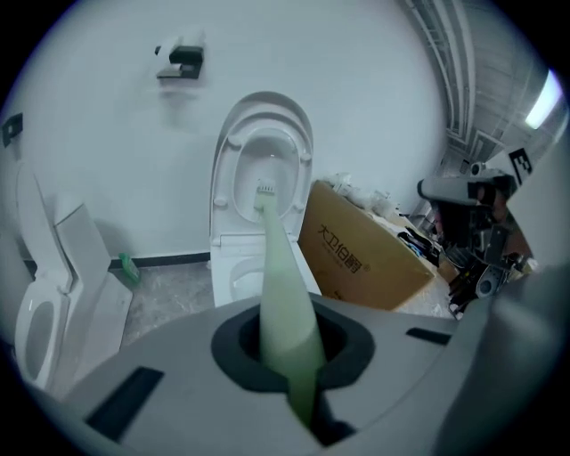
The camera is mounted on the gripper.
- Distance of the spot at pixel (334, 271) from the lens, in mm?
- approx. 752 mm
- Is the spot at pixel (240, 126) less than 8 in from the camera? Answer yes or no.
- no
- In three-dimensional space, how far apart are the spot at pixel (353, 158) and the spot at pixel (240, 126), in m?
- approx. 0.859 m
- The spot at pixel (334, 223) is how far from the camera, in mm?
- approx. 742 mm
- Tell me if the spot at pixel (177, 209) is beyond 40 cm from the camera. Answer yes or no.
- yes
